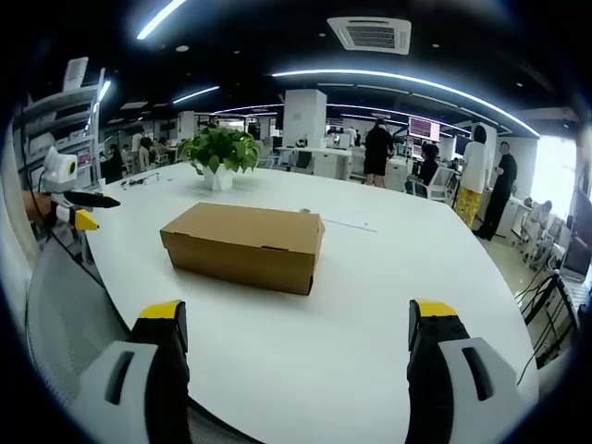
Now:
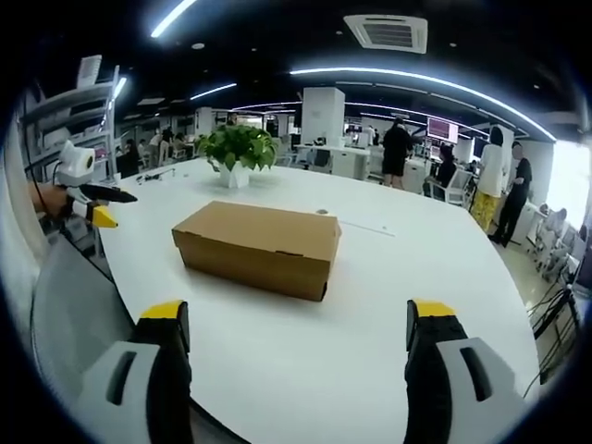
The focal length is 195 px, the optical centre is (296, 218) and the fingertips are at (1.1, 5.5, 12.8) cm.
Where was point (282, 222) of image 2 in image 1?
[267, 220]
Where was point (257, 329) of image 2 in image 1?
[248, 325]
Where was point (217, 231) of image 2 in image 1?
[204, 231]
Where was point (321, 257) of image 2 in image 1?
[306, 251]
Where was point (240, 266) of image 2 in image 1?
[228, 264]
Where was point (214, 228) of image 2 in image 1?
[201, 228]
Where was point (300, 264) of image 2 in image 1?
[285, 258]
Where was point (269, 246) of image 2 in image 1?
[255, 242]
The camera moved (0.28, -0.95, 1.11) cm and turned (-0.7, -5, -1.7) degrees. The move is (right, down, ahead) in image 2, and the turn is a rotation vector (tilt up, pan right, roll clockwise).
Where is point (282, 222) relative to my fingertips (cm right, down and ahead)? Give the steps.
Same point in image 1: (267, 220)
Lens distortion: small
Corrected for the turn = (267, 220) rotated by (0.7, 5, 1.7) degrees = (284, 217)
Parallax in y = 217 - 222 = -5 px, too small to triangulate
Estimated depth ≈ 36.7 cm
Right of the camera = (x - centre x) × depth / focal length = (282 - 296) × 36.7 / 195 = -2.6 cm
Down from the camera = (y - centre y) × depth / focal length = (222 - 218) × 36.7 / 195 = 0.8 cm
Offset = (right, down, depth) - fingertips = (-2.6, 0.8, 36.7) - (1.1, 5.5, 12.8) = (-3.7, -4.7, 23.9) cm
Between the fingers? no
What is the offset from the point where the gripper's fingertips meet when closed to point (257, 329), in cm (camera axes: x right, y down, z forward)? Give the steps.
Same point in image 1: (248, 325)
Lens distortion: too large to triangulate
Estimated depth ≈ 24.7 cm
Right of the camera ≈ -5.7 cm
Down from the camera ≈ 16.2 cm
Offset = (right, down, depth) - fingertips = (-5.7, 16.2, 24.7) - (1.1, 5.5, 12.8) = (-6.8, 10.7, 11.9) cm
Between the fingers? no
